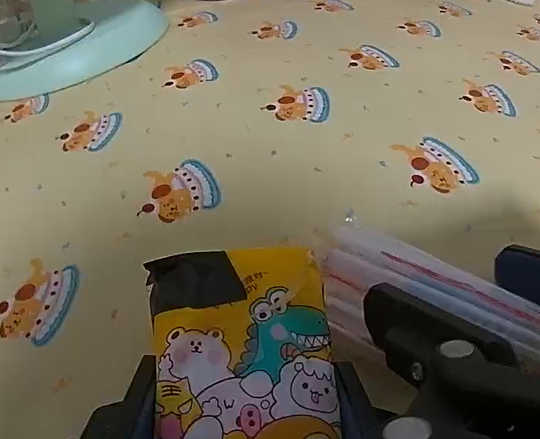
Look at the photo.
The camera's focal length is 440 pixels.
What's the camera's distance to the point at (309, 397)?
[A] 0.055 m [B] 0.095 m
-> B
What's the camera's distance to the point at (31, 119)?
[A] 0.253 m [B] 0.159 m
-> A
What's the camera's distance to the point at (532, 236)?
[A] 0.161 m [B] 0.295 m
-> A
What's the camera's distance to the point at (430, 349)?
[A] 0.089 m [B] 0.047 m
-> A
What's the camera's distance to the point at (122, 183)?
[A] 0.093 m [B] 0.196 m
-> B
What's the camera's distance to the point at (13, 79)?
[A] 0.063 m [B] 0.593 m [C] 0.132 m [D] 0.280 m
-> D
